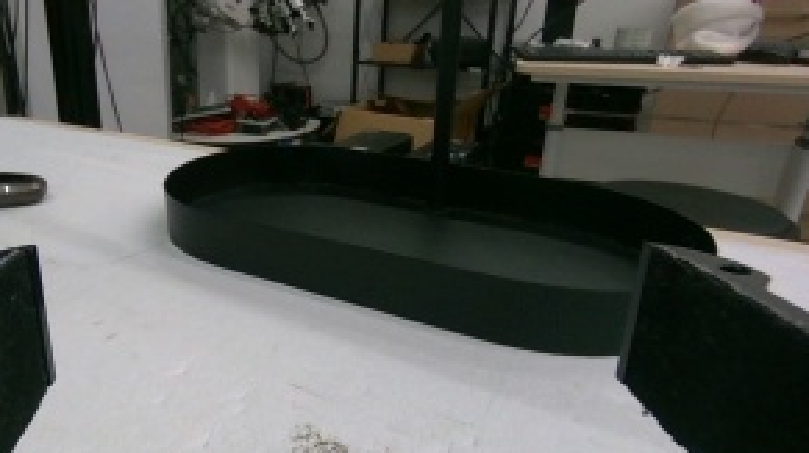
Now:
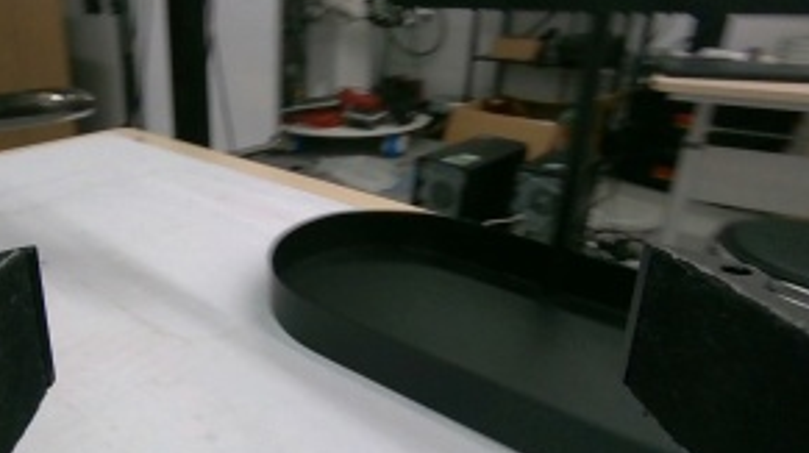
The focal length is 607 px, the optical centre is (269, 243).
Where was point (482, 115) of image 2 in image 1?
[368, 114]
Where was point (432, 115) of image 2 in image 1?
[322, 119]
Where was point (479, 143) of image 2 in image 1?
[367, 136]
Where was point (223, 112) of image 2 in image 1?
[114, 114]
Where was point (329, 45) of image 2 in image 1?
[217, 55]
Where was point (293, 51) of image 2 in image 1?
[182, 60]
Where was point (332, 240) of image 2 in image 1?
[226, 177]
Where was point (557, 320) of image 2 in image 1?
[443, 226]
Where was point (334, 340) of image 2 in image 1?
[233, 246]
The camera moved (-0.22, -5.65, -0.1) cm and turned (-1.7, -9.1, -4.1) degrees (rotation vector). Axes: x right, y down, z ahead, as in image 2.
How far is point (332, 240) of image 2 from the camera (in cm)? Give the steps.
Match in image 1: (226, 177)
Lens distortion: small
Without the rotation = (226, 177) rotated by (1.7, 9.1, 4.1) degrees = (328, 159)
Parallax in y = 159 − 240 = -81 px
Pixels from centre = 159 − 243 = -84 px
Depth = (focal length × move down − pixels from centre × move ahead) / parallax = (607 × (-5.65) − (-84) × (-0.1)) / (-81) = (-3429.55 − 8.4) / (-81) = -3437.95 / (-81) = 42.4 cm
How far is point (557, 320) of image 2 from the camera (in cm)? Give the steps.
Match in image 1: (443, 226)
Lens distortion: small
Without the rotation = (443, 226) rotated by (1.7, 9.1, 4.1) degrees = (555, 223)
Parallax in y = 223 − 320 = -97 px
Pixels from centre = 223 − 243 = -20 px
Depth = (focal length × move down − pixels from centre × move ahead) / parallax = (607 × (-5.65) − (-20) × (-0.1)) / (-97) = (-3429.55 − 2) / (-97) = -3431.55 / (-97) = 35.4 cm
